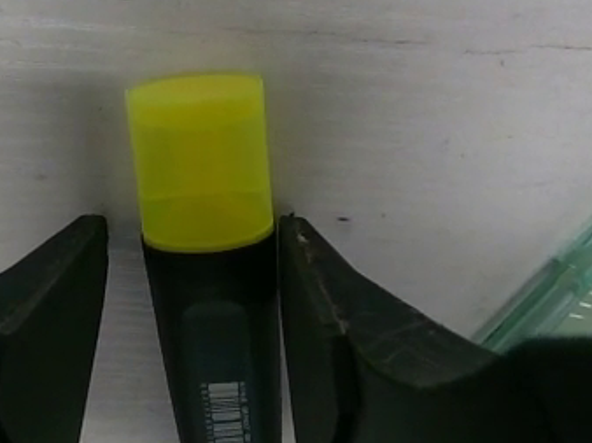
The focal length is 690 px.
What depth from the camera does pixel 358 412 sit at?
0.073 metres

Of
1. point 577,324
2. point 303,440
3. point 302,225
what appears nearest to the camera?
point 303,440

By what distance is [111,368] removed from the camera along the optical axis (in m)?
0.167

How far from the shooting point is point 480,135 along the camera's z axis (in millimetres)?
148

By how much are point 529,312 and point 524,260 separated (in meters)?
0.012

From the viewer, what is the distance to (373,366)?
0.071 meters

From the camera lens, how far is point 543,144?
5.94 inches

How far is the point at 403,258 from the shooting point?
0.161 meters

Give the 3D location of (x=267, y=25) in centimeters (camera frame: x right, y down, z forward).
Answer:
(-0.6, -3.8, 13.1)

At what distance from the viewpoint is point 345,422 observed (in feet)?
0.259

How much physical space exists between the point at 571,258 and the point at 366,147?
0.055 metres

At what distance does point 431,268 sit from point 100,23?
3.59 inches

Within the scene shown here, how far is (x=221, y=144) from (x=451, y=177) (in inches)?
2.15

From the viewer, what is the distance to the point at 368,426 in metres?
0.069

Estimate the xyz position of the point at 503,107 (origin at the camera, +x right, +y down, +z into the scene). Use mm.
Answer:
(42, -24, 145)

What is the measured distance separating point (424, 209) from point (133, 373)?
0.079 metres

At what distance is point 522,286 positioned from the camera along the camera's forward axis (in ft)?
0.552

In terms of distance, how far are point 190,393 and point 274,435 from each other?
0.025 meters

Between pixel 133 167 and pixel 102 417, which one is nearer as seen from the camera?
pixel 133 167

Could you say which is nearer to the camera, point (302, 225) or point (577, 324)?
point (302, 225)

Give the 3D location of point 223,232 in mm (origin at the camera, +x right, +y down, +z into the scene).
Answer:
(-14, 2, 131)

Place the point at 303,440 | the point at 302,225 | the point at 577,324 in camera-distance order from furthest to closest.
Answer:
the point at 577,324 → the point at 302,225 → the point at 303,440
